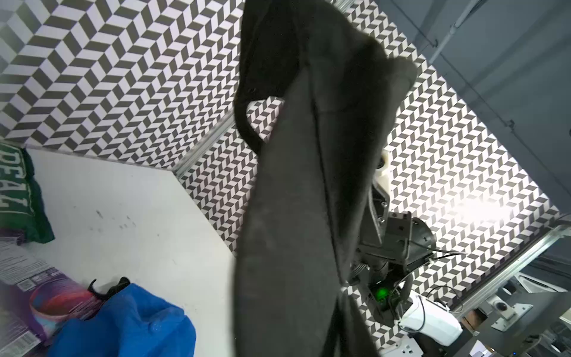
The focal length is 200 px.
depth of the blue cap at column 130, row 321	25.5 cm.
pixel column 90, row 296 depth	30.3 cm.
lens-to-pixel column 511, row 185 distance	68.0 cm.
camera-to-pixel column 97, row 281 distance	34.3 cm.
estimated depth of pixel column 196, row 161	78.9 cm.
pixel column 431, row 168 z distance from camera	70.4 cm.
pixel column 498, row 209 distance to camera	68.2 cm.
pixel column 191, row 291 depth value	47.6 cm.
